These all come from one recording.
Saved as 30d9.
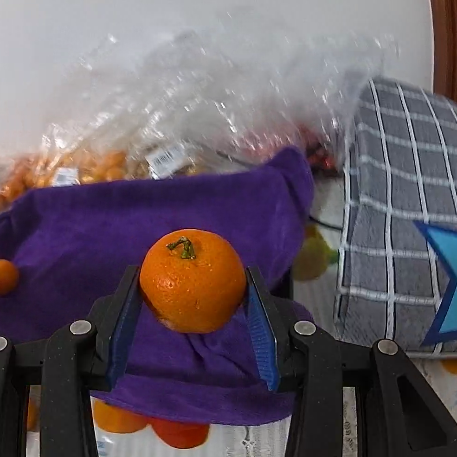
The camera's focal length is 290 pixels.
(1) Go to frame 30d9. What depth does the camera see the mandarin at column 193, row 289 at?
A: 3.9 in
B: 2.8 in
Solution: A
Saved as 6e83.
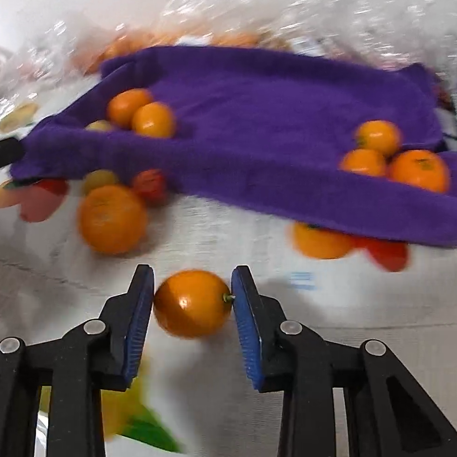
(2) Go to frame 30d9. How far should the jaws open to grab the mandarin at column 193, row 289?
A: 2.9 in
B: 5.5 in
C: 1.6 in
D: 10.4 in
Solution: C
